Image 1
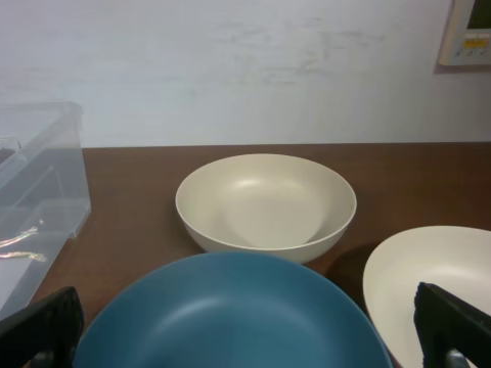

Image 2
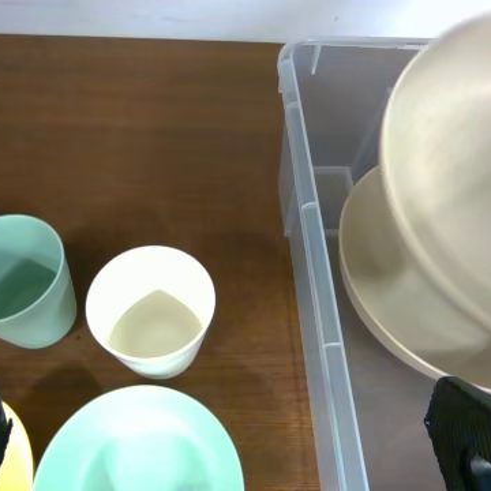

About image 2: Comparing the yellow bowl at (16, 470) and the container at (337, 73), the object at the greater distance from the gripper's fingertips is the container.
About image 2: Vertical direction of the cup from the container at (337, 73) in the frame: down
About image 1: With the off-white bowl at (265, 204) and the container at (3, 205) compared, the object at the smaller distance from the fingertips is the container.
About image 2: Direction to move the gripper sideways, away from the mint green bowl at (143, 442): right.
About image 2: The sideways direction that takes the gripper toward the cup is left.
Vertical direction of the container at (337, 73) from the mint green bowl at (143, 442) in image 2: up
